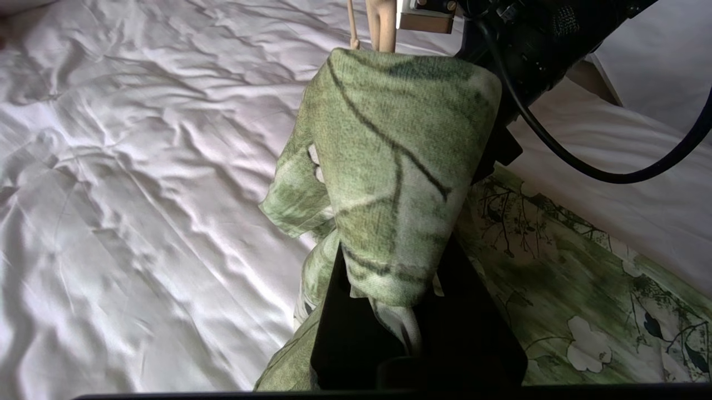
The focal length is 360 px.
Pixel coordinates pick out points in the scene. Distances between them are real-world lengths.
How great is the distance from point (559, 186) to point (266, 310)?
35.3 centimetres

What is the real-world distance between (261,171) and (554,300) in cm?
34.1

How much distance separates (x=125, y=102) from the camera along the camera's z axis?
0.479m

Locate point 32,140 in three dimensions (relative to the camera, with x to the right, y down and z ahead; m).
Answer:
(-0.403, -0.081, 0.442)

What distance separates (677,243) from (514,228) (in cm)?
17.6

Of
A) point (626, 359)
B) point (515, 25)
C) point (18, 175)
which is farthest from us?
point (18, 175)

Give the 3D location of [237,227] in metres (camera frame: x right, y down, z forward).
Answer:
(-0.126, 0.023, 0.383)

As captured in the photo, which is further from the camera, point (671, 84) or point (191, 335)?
point (671, 84)

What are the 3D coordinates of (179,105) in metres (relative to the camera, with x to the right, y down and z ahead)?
(-0.237, -0.135, 0.480)

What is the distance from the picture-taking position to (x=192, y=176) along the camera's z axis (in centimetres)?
41.9

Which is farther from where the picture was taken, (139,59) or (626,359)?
(139,59)

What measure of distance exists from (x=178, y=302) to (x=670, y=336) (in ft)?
1.499

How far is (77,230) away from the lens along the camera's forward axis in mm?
371

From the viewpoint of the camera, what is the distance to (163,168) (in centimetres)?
42.4

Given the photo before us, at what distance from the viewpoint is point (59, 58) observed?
1.744 feet

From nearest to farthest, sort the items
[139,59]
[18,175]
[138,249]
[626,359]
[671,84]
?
[626,359]
[138,249]
[18,175]
[139,59]
[671,84]

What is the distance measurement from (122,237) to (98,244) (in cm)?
2.3

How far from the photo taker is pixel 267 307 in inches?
13.30

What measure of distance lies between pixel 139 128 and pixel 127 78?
0.357ft

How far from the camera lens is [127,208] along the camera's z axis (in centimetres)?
39.0

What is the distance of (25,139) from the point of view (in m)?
0.443

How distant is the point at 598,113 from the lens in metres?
0.493

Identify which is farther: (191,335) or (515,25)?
(191,335)
